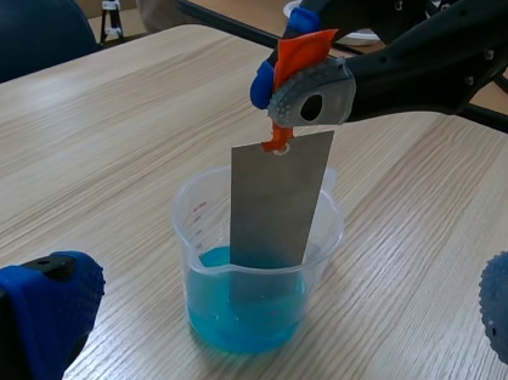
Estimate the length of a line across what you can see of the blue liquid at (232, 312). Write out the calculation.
Real size ≈ 6.9 cm
Edge pixels: (189, 311), (303, 314)
Size in pixels = √((303 − 189)² + (314 − 311)²) = 114 px
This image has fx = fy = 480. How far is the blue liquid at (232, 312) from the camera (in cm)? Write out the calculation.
Depth = focal length × real size / size in pixels = 480 × 6.9 / 114 = 29.1 cm
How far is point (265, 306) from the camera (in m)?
0.267
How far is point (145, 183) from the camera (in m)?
0.410
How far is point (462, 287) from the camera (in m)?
0.359
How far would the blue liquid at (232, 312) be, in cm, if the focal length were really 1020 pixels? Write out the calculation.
Depth = focal length × real size / size in pixels = 1020 × 6.9 / 114 = 61.7 cm
